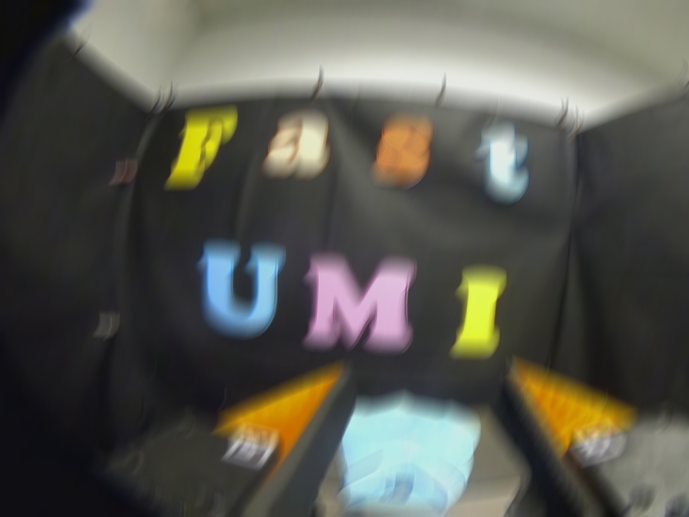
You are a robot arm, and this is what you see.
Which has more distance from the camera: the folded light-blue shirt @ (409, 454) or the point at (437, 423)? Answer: The point at (437, 423)
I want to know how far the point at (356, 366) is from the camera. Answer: 100.2 centimeters
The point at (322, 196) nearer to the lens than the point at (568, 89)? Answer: Yes
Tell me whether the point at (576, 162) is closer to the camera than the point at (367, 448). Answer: No
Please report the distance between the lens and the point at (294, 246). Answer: 106.0 centimeters
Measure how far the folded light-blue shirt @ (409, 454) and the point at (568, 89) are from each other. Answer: 219.0 centimeters
